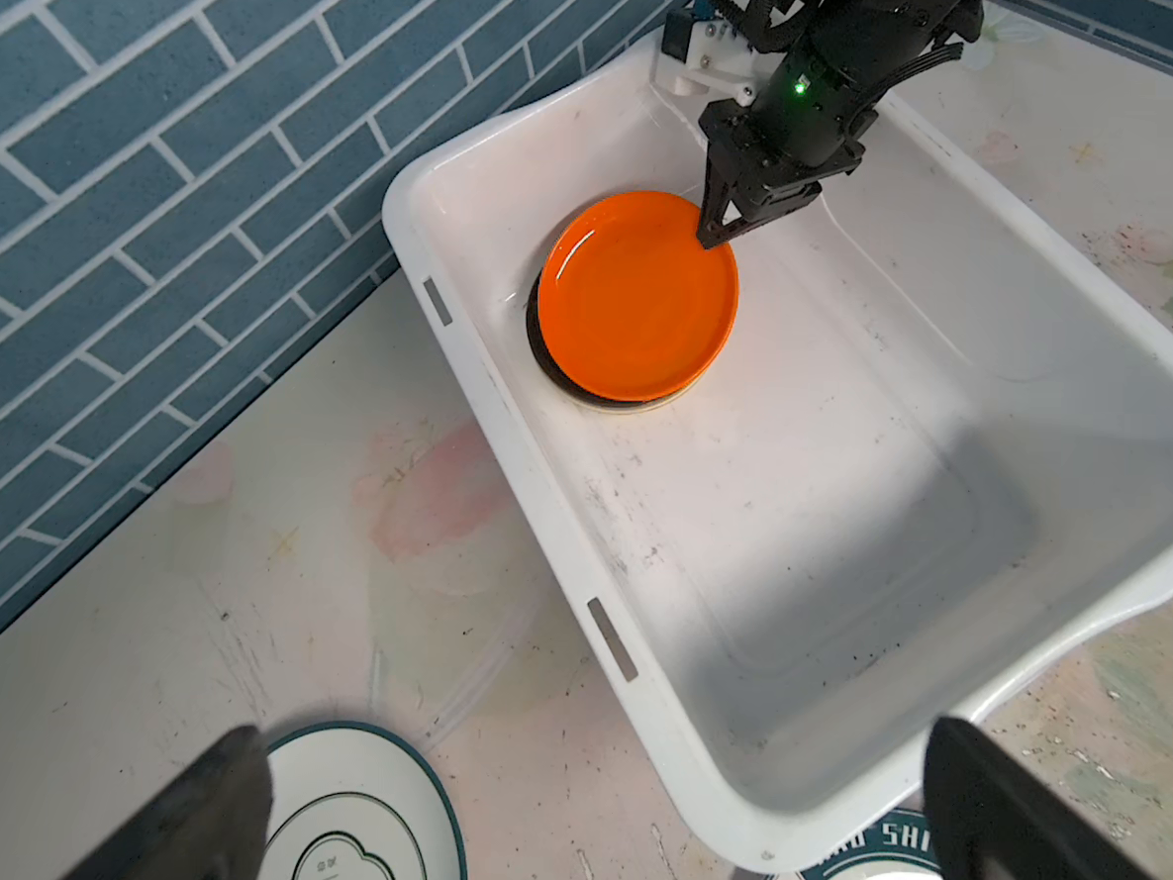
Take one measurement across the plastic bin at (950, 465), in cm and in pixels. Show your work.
Real size: about 31.9 cm
Edges: (549, 559), (1030, 211)
Size in pixels = sqrt((1030 - 549)^2 + (559 - 211)^2) = 594 px
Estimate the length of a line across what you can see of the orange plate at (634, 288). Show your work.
Real size: about 15.1 cm
Edges: (574, 220), (699, 375)
Size in pixels = sqrt((699 - 574)^2 + (375 - 220)^2) = 199 px
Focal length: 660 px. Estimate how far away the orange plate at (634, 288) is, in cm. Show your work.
Distance from the camera = focal length * real size / size in pixels = 660 * 15.1 / 199 = 50.1 cm
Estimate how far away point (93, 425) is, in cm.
48.2
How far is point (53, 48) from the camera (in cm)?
34.6
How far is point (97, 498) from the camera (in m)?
0.520
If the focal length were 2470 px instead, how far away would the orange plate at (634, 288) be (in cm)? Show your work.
Distance from the camera = focal length * real size / size in pixels = 2470 * 15.1 / 199 = 187.4 cm
